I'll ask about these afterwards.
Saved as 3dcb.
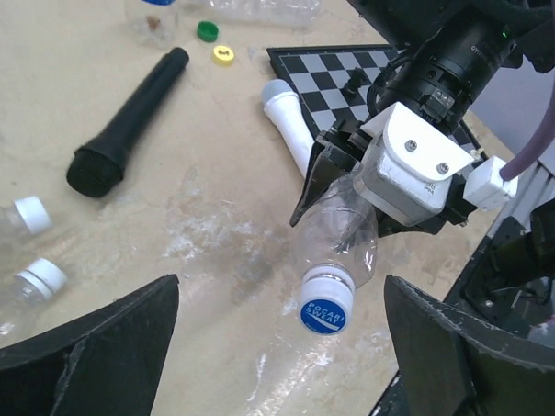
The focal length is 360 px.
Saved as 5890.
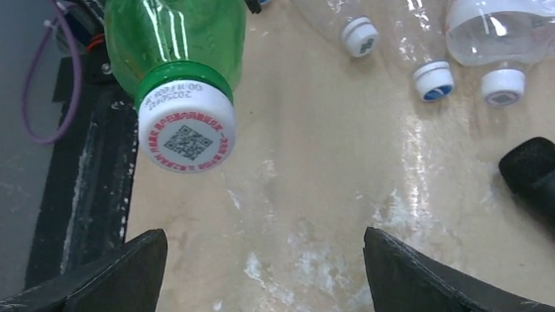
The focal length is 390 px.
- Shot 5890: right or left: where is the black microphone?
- Right
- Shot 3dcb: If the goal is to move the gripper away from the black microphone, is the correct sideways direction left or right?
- Right
